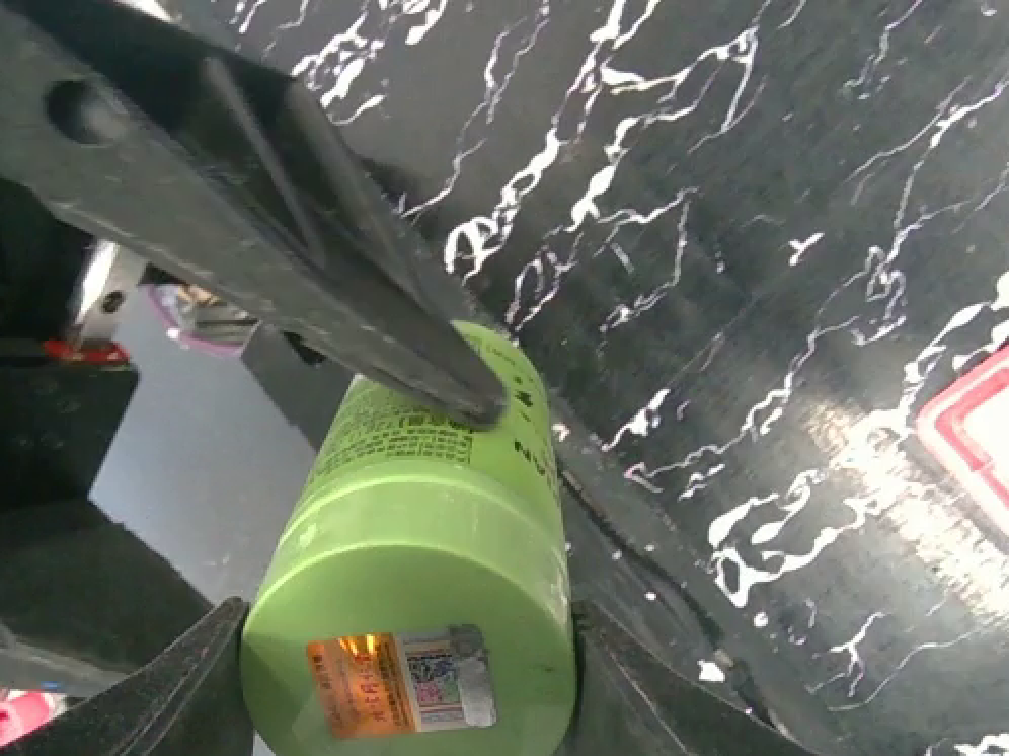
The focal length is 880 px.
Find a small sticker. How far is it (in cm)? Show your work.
Location: (406, 684)
Opposite edges: (318, 690), (489, 674)
Size in the image = sqrt((489 - 318)^2 + (690 - 674)^2) = 172 px
True size ≈ 2.5 cm
Depth = focal length * true size / size in the image = 880 * 2.5 / 172 = 12.8 cm
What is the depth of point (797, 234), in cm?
37.4
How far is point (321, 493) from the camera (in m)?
0.135
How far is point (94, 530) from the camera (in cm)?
20.6
